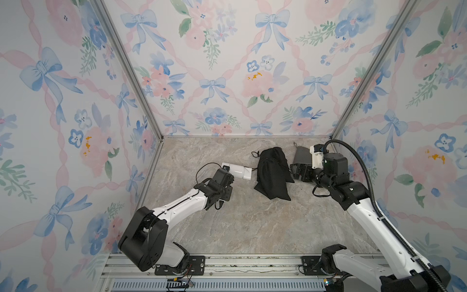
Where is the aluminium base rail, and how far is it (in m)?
(202, 272), 0.742 m
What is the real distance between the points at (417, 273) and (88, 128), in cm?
100.8
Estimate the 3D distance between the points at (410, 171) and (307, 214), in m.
0.446
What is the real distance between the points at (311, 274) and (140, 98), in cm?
117.6
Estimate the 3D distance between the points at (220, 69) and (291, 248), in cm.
91.3
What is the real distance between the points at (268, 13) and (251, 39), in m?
0.114
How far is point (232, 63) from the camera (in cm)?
90.3
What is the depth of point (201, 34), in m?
0.803
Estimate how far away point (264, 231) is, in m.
0.847
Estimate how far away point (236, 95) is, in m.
1.038
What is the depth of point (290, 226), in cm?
86.3
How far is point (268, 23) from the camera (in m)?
0.774
